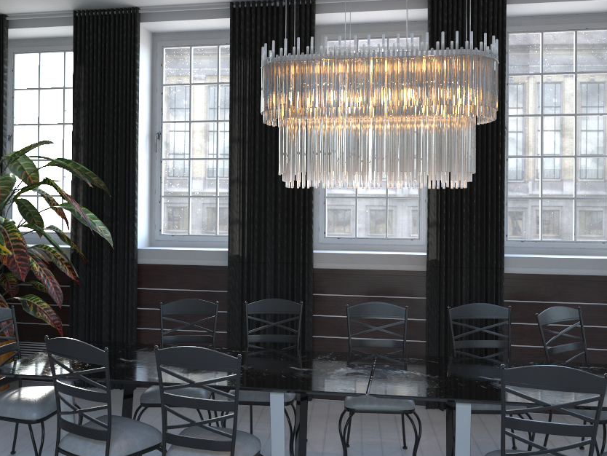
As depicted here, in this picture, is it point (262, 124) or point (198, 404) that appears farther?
point (262, 124)

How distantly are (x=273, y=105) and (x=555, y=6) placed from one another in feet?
9.78

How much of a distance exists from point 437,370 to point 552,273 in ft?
6.46

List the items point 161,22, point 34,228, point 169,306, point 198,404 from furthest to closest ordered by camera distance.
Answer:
point 161,22 > point 34,228 > point 169,306 > point 198,404

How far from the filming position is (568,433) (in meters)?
2.62

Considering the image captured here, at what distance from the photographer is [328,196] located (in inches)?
223

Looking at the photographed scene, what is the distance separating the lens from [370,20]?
5.48 metres

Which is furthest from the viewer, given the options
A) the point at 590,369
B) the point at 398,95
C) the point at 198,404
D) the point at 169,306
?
the point at 169,306

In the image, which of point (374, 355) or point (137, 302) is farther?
point (137, 302)

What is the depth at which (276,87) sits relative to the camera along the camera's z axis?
3360 millimetres

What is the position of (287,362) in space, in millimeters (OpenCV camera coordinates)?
(-93, 760, 3685)

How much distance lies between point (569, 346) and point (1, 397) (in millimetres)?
3497

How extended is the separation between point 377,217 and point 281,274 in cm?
99

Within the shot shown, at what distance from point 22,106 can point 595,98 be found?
17.1 ft

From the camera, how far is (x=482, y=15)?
4990 millimetres

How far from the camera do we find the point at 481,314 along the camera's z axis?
14.1 ft

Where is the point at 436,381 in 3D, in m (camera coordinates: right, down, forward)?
(0.67, 0.78, 3.31)

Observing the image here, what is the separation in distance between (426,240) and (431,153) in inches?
76.6

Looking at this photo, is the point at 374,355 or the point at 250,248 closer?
the point at 374,355

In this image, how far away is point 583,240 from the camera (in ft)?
17.4

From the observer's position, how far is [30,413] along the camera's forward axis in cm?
364

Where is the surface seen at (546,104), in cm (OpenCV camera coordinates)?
(203, -103, 535)

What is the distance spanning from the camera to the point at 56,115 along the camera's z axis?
20.2 feet
